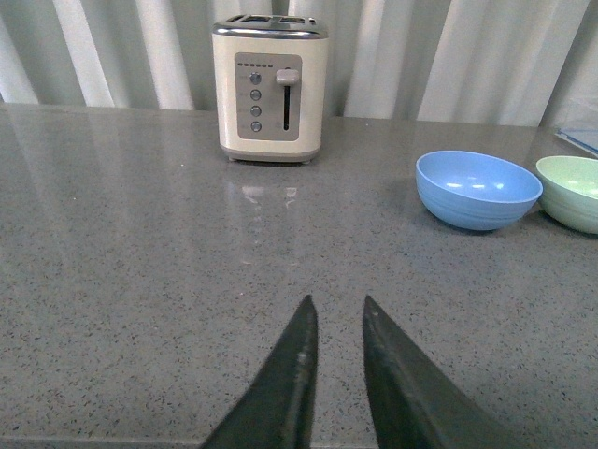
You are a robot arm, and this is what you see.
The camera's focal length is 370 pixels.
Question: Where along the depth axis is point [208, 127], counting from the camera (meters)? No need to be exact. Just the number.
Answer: 0.71

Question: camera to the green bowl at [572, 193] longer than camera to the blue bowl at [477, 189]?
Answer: no

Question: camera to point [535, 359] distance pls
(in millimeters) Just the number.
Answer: 270

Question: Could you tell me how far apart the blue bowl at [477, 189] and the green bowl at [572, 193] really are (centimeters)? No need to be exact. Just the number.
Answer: 10

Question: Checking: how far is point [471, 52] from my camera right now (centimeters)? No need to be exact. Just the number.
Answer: 72

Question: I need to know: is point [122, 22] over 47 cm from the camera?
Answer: yes

